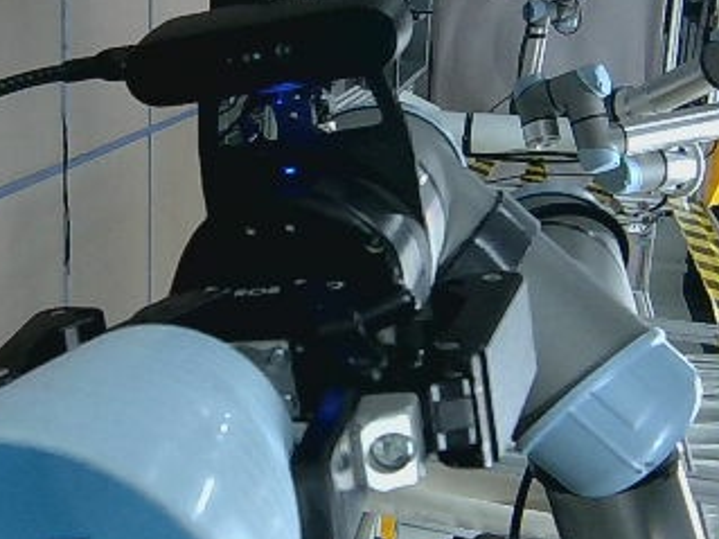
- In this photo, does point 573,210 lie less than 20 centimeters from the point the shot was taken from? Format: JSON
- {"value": false}
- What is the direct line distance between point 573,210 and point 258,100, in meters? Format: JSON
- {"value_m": 0.259}
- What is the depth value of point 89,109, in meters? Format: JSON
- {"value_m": 1.053}
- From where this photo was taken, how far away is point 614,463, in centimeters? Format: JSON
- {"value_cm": 43.0}
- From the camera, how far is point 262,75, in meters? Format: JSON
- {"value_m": 0.302}
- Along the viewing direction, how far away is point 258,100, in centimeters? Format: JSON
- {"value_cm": 30.6}
